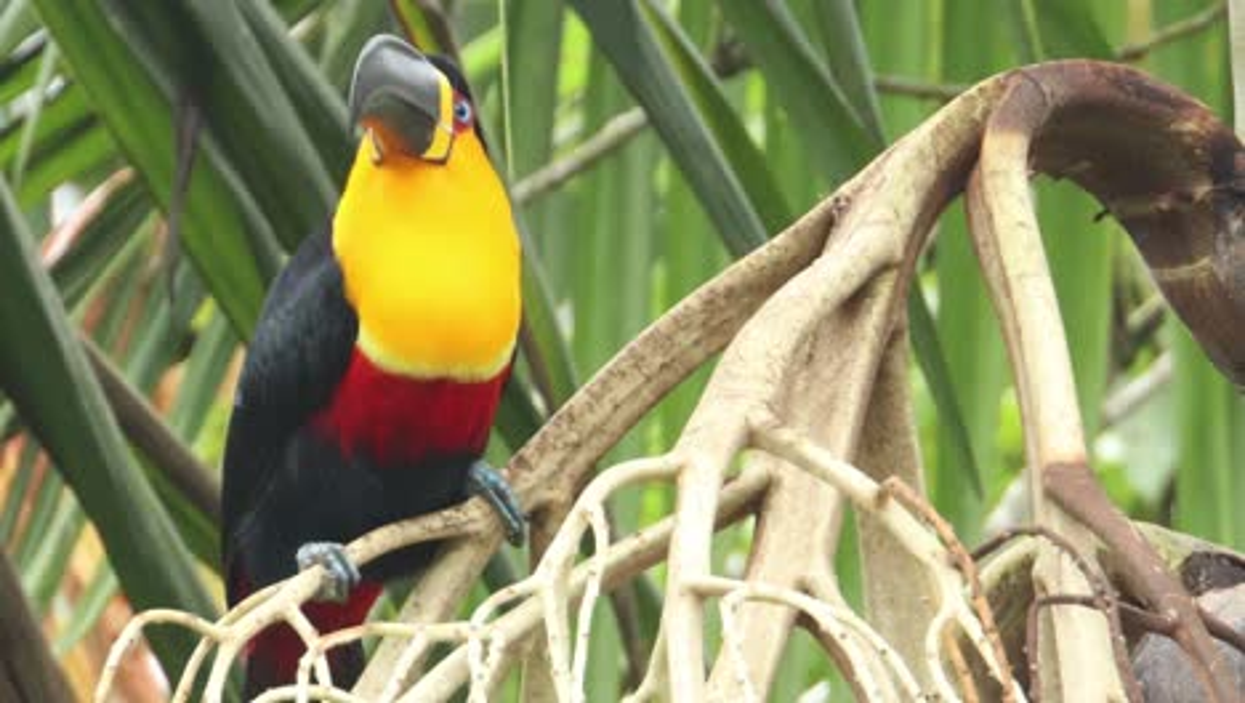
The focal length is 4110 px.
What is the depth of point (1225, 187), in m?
1.697
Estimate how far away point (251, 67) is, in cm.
170.0
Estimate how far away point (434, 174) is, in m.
2.067
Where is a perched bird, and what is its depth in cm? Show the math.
Position in the image: (376, 358)
Opposite edges: (285, 683), (450, 65)
Size in the image = √((450 − 285)² + (683 − 65)²) = 640 px
Real size ≈ 32.0 cm
Depth = focal length × real size / size in the image = 4110 × 32.0 / 640 = 205.5 cm
